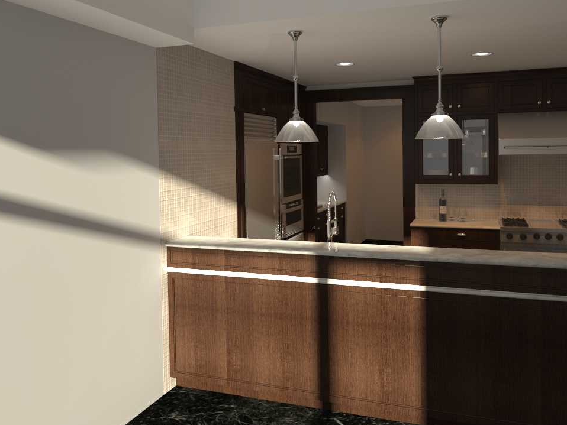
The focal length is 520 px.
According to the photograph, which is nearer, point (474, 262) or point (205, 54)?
point (474, 262)

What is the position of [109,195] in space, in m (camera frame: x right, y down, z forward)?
(-1.07, -0.11, 3.23)

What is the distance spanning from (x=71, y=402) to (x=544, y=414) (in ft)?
8.78

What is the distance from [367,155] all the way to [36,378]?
8.13 metres

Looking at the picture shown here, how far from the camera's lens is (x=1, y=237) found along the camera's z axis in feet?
8.26

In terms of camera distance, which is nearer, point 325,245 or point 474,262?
point 474,262

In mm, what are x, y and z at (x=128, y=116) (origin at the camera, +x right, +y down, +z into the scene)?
(-1009, -622, 3359)

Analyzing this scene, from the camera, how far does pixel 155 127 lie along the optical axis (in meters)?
3.65

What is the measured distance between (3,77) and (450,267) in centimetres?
263

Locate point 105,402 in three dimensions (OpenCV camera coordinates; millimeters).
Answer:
(-1084, 1152, 3294)

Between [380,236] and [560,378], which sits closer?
[560,378]

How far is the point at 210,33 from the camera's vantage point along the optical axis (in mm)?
3630

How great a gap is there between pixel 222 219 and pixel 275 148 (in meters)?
1.45

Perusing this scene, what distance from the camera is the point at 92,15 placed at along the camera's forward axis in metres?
2.74

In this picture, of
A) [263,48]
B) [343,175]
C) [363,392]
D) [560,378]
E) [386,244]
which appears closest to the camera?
[560,378]

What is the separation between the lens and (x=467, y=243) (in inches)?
224

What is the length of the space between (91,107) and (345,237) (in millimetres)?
6292

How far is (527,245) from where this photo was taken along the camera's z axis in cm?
545

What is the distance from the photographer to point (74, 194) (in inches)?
116

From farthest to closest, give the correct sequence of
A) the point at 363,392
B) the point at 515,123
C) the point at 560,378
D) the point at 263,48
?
the point at 515,123 → the point at 263,48 → the point at 363,392 → the point at 560,378

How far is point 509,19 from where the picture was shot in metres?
3.36

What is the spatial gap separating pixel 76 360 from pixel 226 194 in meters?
2.07

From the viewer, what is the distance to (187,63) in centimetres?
400
